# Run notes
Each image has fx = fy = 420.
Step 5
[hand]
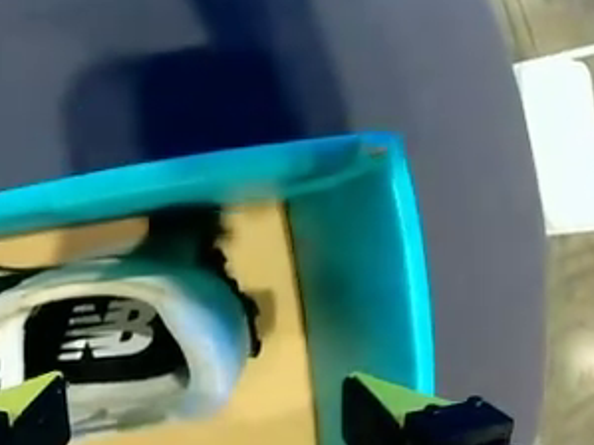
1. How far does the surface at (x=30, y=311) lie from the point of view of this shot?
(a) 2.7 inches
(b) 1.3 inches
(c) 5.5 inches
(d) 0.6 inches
c
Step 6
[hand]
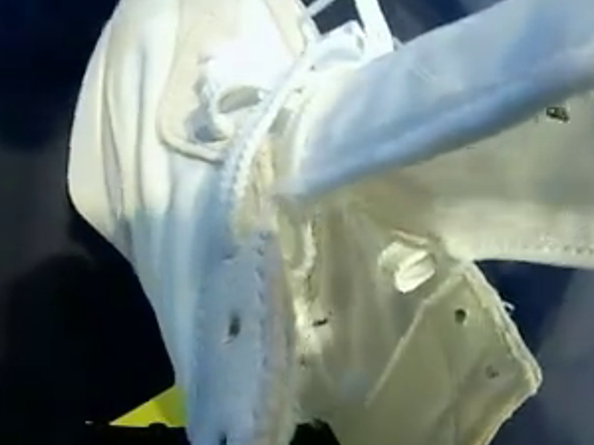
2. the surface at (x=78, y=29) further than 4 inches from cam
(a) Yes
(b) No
a
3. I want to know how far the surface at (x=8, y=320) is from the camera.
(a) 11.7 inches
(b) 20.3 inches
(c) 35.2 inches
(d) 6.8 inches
d
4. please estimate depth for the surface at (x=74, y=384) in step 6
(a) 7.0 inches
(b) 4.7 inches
a
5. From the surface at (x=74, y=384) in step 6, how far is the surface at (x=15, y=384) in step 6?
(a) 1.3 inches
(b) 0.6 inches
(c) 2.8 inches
a
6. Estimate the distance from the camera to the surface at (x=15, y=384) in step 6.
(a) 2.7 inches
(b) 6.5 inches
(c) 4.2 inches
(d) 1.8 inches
b
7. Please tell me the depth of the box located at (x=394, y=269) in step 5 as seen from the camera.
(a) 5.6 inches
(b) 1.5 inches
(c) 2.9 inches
a
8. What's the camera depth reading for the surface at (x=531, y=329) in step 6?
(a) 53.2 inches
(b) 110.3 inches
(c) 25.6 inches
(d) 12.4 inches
d
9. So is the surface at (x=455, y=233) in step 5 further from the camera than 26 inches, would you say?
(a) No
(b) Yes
a
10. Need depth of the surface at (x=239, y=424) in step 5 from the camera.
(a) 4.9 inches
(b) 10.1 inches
b
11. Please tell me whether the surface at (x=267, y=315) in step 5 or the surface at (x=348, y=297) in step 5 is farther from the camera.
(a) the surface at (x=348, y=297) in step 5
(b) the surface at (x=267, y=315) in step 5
b
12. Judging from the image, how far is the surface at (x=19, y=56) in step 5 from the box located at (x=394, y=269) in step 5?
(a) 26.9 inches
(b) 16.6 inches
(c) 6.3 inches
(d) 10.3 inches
d
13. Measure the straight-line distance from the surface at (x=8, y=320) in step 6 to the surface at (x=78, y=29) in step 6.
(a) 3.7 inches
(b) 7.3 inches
b
